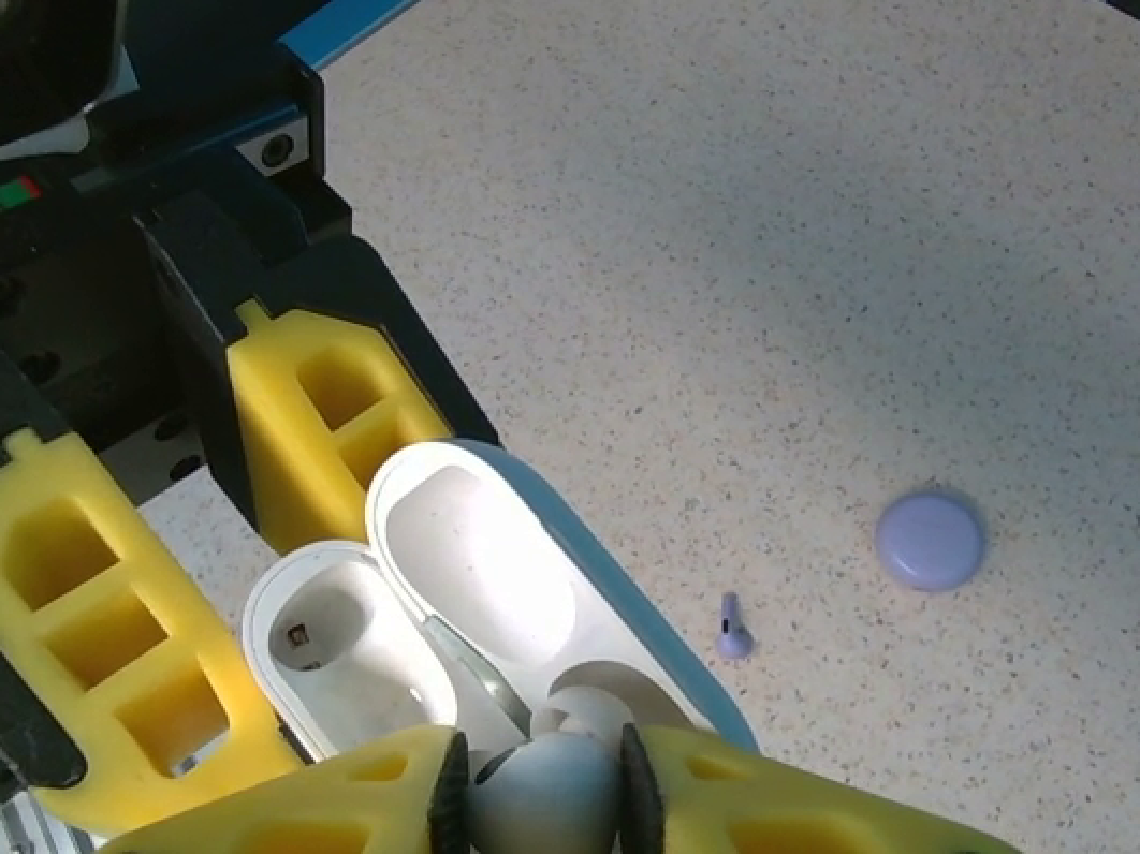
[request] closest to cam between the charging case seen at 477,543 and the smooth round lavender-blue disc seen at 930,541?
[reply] charging case
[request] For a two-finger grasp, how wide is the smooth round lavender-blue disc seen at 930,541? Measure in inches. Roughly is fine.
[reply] 2
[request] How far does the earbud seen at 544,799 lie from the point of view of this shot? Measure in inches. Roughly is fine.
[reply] 3
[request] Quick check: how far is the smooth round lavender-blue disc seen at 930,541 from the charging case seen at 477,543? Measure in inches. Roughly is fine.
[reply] 14
